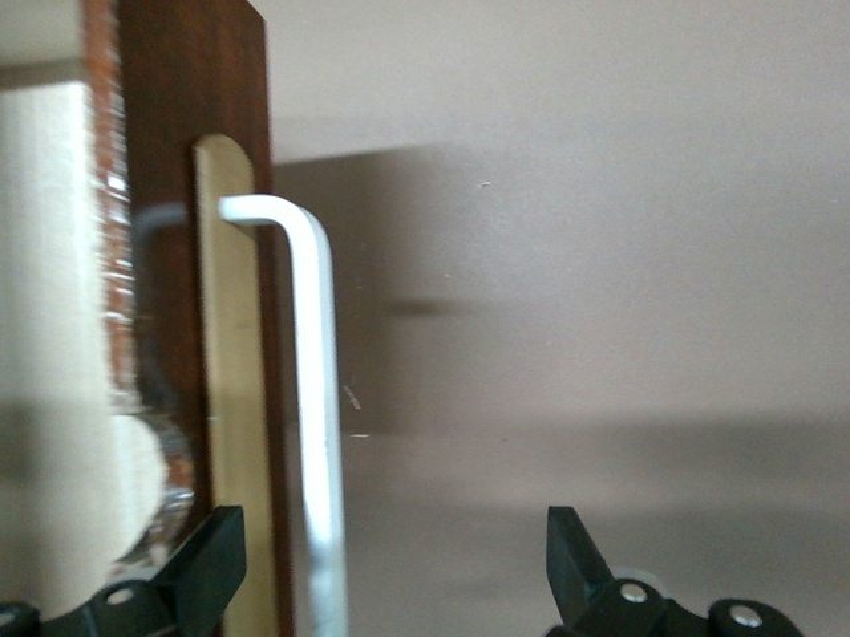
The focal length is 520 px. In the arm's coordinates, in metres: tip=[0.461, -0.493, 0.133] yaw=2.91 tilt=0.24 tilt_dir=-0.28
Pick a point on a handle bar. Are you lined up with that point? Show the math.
Handle bar: at (319, 398)
Spot straight below the gripper: (469, 412)
Gap right in the picture ~ -0.021 m
Gap up in the picture ~ 0.040 m
Picture right, in the arm's axes = (cos(yaw), sin(yaw)) = (cos(2.91), sin(2.91)) = (-0.973, 0.230)
Picture up, in the arm's axes = (-sin(yaw), cos(yaw)) = (-0.230, -0.973)
Move = gap right * picture right + gap up * picture up = -0.021 * (-0.973, 0.230) + 0.040 * (-0.230, -0.973) = (0.011, -0.044) m
Target = tip + move = (0.461, -0.493) + (0.011, -0.044) = (0.472, -0.537) m
Length of the move = sqrt(0.011**2 + (-0.044)**2) = 0.045 m
Lined up (within 0.02 m)? 0.045 >= 0.02, so no
